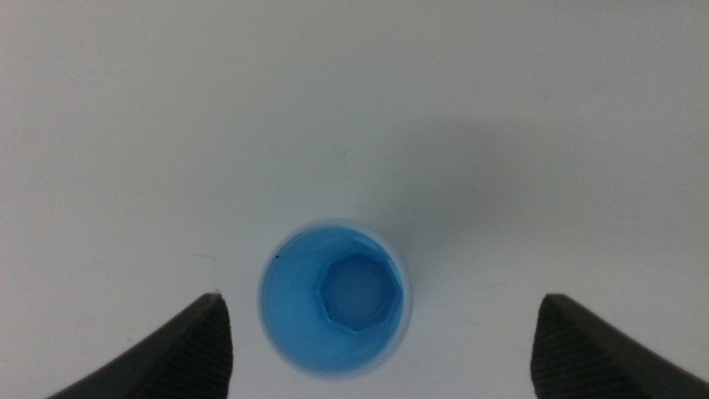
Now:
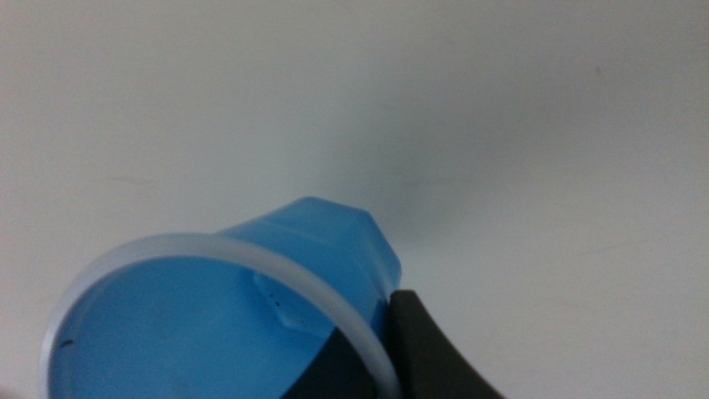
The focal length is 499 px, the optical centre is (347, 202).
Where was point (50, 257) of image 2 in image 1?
[132, 312]
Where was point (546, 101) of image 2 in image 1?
[440, 207]
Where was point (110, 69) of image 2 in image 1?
[189, 192]
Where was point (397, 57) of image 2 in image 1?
[358, 184]
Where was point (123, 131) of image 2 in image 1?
[193, 228]
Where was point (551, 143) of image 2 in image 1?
[445, 230]
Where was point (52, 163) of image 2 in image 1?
[143, 249]
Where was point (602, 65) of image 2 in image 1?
[468, 188]
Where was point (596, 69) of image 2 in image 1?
[465, 190]
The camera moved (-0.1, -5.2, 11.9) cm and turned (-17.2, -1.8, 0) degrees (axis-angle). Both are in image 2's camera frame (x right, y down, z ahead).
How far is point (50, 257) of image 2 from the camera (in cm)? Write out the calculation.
Match in image 1: (132, 312)
Lens distortion: small
Without the rotation = (132, 312) rotated by (17.2, 1.8, 0) degrees = (154, 160)
Shift in x = 154 - 50 = 104 px
Pixels from centre = 154 - 347 = -193 px
Depth = (focal length * move right - pixels from centre * move ahead) / shift = (499 * (-0.1) - (-193) * 11.9) / 104 = (-49.9 - (-2296.7)) / 104 = 2246.8 / 104 = 21.6 cm
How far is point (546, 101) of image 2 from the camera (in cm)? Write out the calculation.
Match in image 1: (440, 207)
Lens distortion: small
Without the rotation = (440, 207) rotated by (17.2, 1.8, 0) degrees = (461, 52)
Shift in x = 461 - 546 = -85 px
Pixels from centre = 461 - 347 = 114 px
Depth = (focal length * move right - pixels from centre * move ahead) / shift = (499 * (-0.1) - 114 * 11.9) / (-85) = (-49.9 - 1356.6) / (-85) = -1406.5 / (-85) = 16.5 cm
